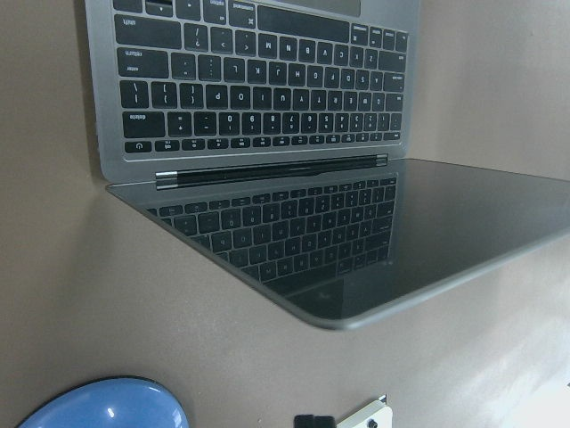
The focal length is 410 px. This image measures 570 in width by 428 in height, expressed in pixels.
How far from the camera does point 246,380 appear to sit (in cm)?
37.1

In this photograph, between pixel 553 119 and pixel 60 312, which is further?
pixel 553 119

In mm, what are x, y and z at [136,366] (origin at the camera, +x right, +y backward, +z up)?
(-109, -304, -110)

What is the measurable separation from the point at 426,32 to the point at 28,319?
430mm

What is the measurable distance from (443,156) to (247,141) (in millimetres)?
281

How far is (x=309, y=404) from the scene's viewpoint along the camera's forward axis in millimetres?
430

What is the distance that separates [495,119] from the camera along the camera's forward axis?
545mm

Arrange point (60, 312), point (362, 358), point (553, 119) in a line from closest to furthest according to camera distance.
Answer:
1. point (60, 312)
2. point (362, 358)
3. point (553, 119)

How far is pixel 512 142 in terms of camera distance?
0.587 meters

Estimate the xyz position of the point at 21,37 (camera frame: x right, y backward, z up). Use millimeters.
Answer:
(-143, -223, 97)

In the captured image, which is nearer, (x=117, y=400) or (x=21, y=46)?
(x=21, y=46)

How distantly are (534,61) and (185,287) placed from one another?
0.573 meters

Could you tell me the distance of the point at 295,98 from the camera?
331mm

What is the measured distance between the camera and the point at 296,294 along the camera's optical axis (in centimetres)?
12.1

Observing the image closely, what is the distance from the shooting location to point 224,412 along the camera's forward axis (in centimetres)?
36.3

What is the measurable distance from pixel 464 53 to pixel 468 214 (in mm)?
337

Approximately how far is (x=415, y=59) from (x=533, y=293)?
550 millimetres

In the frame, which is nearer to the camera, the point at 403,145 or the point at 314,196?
the point at 314,196

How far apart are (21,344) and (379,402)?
402 mm

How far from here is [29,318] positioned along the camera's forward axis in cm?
25.4

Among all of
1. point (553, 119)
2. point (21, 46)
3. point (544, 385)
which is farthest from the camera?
point (544, 385)

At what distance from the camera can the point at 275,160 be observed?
0.333 metres

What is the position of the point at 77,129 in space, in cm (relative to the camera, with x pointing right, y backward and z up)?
(-12.5, -24.9, 5.2)
